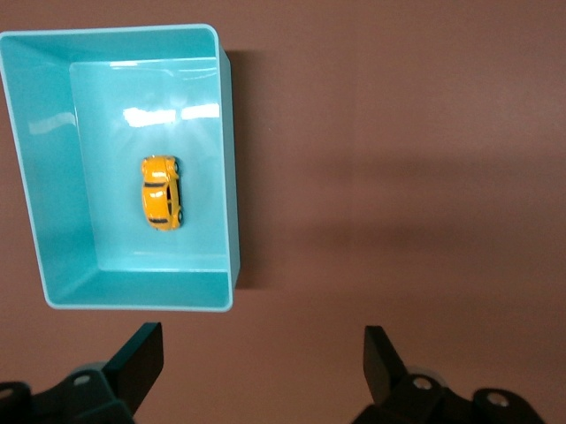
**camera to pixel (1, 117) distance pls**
About 18.5 in.

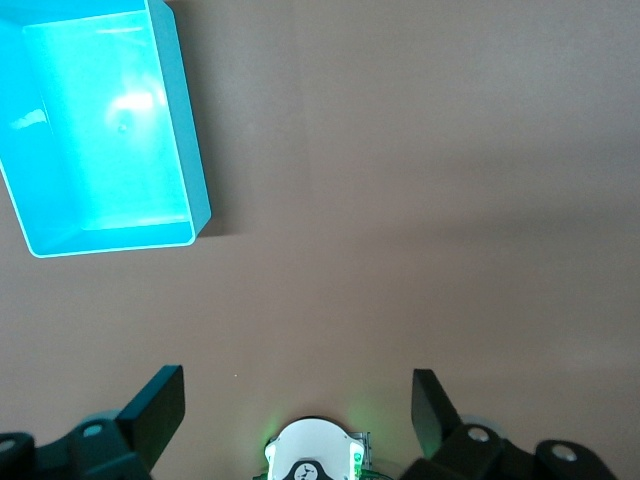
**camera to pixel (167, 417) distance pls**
About 5.4 in.

